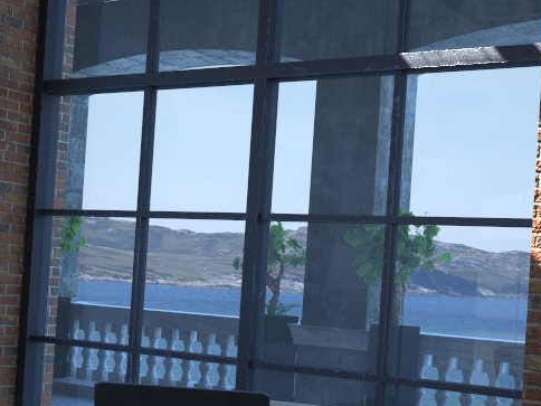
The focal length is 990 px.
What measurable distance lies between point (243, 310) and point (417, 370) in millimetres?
1106

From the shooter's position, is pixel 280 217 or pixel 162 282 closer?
pixel 280 217

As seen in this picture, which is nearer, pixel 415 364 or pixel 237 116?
pixel 415 364

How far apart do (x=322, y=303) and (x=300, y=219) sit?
0.48m

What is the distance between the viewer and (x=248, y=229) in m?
5.63

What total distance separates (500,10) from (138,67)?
7.80ft

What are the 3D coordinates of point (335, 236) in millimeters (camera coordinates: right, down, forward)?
(357, 183, 5376)

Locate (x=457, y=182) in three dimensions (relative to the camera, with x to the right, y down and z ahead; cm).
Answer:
(95, -10, 501)

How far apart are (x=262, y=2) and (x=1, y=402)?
3.04 metres

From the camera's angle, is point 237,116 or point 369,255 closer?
point 369,255

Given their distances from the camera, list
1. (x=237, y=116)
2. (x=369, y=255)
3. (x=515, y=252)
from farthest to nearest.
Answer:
(x=237, y=116) → (x=369, y=255) → (x=515, y=252)

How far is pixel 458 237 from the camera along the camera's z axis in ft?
16.3

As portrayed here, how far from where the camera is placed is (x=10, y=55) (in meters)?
6.53

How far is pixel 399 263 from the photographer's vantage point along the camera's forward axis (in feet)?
16.9

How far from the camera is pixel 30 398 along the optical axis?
6.54 meters

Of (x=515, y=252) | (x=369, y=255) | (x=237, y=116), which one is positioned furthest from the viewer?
(x=237, y=116)

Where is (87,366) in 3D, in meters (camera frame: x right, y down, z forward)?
(-1.16, 1.04, 6.31)

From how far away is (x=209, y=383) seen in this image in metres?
5.76

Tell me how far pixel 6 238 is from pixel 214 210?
1517 mm

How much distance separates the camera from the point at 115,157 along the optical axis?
250 inches

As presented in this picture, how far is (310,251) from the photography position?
5462 millimetres

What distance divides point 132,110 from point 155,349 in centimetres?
151

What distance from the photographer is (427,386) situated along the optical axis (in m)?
4.93
